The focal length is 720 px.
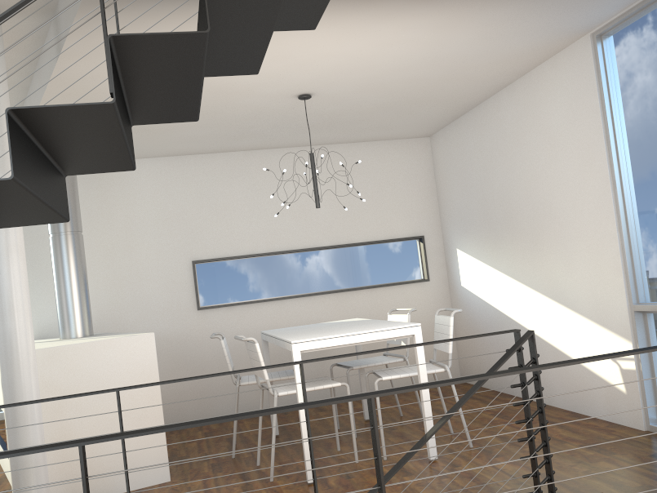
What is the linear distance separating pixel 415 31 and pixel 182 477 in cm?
277

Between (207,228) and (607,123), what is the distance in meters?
3.34

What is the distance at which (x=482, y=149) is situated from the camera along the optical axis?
17.9 ft

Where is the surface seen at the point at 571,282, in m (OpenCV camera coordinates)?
(1.50, 0.22, 4.41)

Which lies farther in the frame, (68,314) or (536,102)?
(68,314)

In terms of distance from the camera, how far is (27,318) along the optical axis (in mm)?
3217

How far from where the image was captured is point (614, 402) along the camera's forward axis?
13.4 ft

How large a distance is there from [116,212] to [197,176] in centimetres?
71

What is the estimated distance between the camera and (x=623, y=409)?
401 centimetres

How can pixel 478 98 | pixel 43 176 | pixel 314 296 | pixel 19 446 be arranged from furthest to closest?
pixel 314 296 → pixel 478 98 → pixel 19 446 → pixel 43 176

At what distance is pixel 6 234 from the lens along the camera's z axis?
3197 mm

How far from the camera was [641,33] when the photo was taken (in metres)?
3.64

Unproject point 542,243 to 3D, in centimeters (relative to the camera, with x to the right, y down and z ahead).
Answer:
(141, -2, 471)

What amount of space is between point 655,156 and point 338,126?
2594 millimetres

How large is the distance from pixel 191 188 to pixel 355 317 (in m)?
1.76

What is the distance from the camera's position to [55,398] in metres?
2.62

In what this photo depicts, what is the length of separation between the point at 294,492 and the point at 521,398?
2.28m

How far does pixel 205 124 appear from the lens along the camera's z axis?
5054mm

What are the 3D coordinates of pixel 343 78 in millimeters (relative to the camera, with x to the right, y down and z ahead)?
(88, -999, 4315)

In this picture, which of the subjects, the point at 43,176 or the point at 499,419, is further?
the point at 499,419

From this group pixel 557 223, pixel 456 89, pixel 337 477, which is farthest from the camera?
pixel 456 89

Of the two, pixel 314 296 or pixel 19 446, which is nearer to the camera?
pixel 19 446

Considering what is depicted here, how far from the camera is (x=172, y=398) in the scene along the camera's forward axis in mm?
5868
